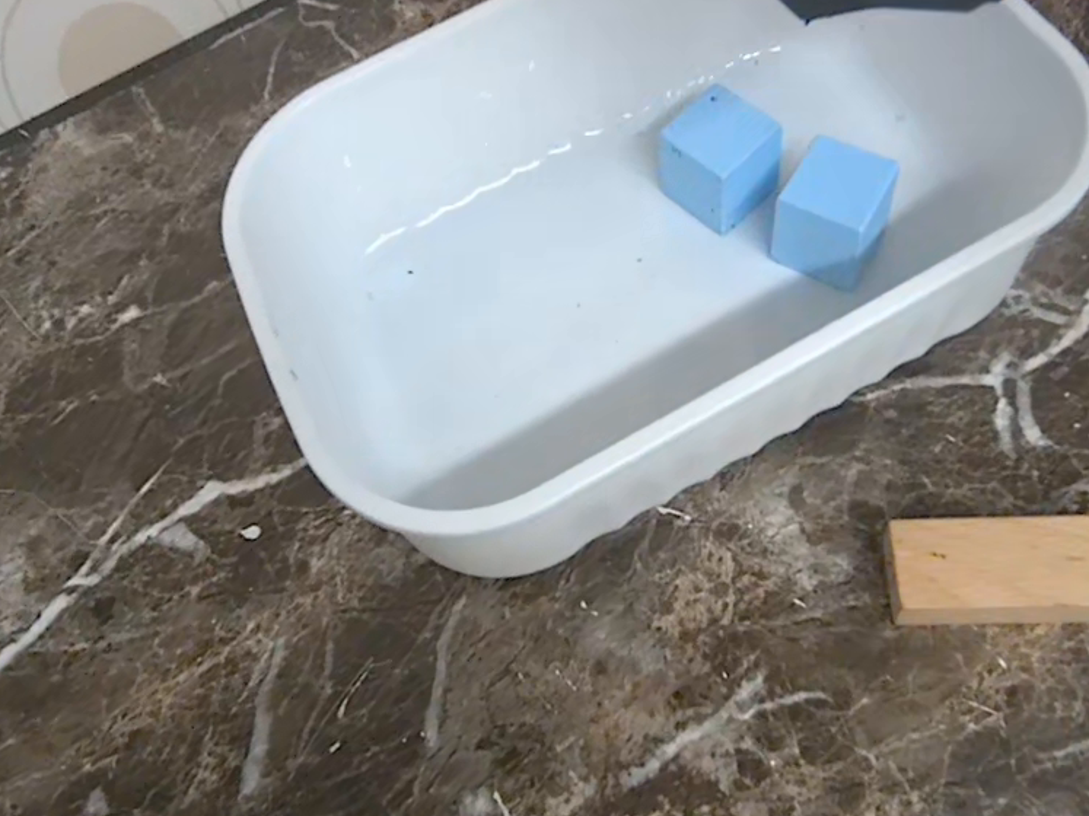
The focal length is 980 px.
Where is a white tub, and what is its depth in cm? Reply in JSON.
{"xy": [529, 353], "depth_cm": 33.2}
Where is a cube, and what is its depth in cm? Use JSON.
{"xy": [841, 188], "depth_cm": 31.3}
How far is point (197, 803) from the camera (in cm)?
27.6
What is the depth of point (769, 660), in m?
0.276
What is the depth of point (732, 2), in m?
0.368
